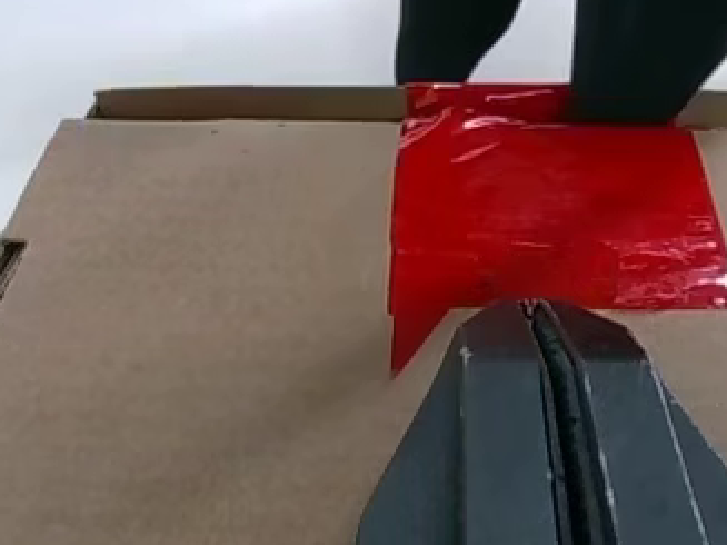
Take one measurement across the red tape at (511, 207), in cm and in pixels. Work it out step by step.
True size ≈ 4.9 cm
Endpoints: (393, 230), (703, 170)
Size in the image = √((703 − 393)² + (230 − 170)²) = 316 px
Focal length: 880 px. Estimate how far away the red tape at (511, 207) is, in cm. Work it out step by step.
Distance = focal length × true size / size in the image = 880 × 4.9 / 316 = 13.6 cm
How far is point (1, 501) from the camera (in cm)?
9.6
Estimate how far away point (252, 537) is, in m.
0.093
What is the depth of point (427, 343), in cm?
11.2
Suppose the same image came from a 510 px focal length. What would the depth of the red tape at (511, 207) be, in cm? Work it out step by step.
Distance = focal length × true size / size in the image = 510 × 4.9 / 316 = 7.9 cm
